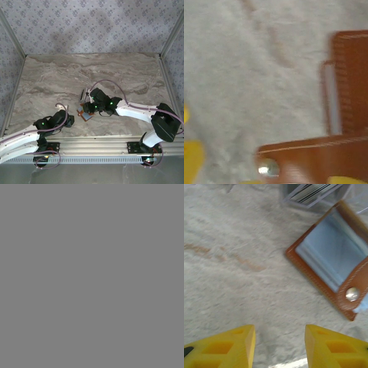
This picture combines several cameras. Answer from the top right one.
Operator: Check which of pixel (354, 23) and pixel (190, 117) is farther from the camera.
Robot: pixel (190, 117)
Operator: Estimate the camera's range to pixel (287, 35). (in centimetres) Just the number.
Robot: 22.2
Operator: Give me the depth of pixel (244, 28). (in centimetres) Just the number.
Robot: 24.4
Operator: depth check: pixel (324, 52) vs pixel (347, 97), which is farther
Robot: pixel (324, 52)
